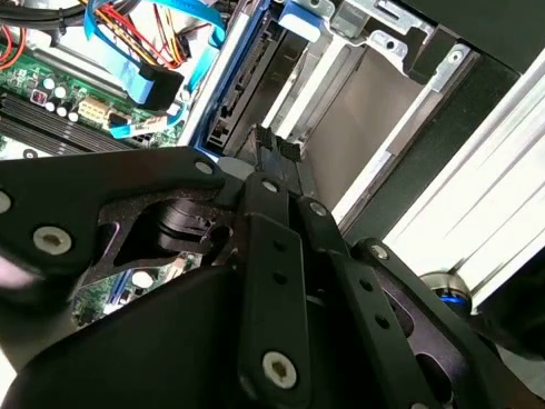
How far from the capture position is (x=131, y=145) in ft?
1.124

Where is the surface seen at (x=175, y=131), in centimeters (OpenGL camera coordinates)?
(-7.7, 5.8, -34.2)

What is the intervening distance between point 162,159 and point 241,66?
3.72 inches

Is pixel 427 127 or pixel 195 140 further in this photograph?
pixel 195 140

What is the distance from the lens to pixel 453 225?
1.404 ft

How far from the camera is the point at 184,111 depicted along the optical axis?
277 mm

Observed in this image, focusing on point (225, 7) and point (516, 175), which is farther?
point (516, 175)

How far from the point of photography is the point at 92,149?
1.114 feet

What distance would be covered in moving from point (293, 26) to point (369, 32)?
3.2cm

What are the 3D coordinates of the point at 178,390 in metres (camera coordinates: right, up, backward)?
(-0.013, -0.026, -0.063)

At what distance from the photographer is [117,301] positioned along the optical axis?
0.436 metres

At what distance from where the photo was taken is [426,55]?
16.9 cm

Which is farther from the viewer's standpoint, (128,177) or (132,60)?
(132,60)

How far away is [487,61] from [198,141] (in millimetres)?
124

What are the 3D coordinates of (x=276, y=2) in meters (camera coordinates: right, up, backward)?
(0.002, 0.082, -0.175)

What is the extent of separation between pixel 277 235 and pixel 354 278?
1.9 centimetres

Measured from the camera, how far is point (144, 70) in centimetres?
13.0

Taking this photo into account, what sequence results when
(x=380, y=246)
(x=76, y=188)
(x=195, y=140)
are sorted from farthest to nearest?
1. (x=195, y=140)
2. (x=380, y=246)
3. (x=76, y=188)

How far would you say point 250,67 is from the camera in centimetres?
18.4

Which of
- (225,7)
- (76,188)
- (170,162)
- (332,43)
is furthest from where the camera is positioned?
(225,7)

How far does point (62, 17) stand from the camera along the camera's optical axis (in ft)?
0.818

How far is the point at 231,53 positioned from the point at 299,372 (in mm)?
150

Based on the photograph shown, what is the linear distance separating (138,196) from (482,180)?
37.7cm
